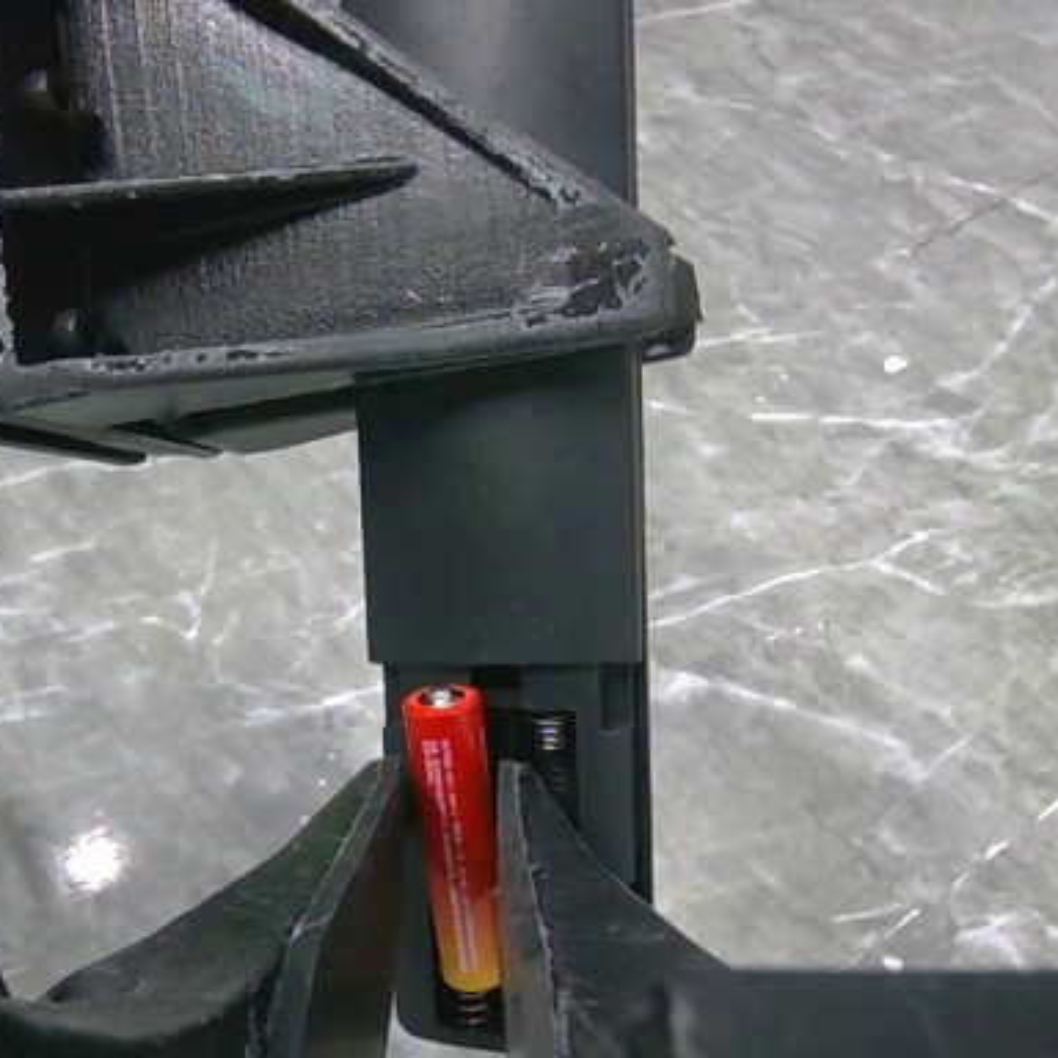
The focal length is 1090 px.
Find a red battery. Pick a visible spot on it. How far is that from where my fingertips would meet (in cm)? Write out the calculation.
Where the fingertips would meet: at (447, 789), depth ≈ 14.9 cm
Red battery: at (444, 714), depth ≈ 13.8 cm
Ahead = object depth - fingertip depth = 13.8 - 14.9 = -1.1 cm
Right of the fingertips ≈ 0.0 cm
Down from the fingertips ≈ -1.1 cm
Straight-line distance = √(ahead² + right² + down²) = √((-1.1)² + 0.0² + (-1.1)²) = 1.6 cm
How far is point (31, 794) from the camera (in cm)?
40.9
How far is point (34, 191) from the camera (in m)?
0.130
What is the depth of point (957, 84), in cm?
54.6
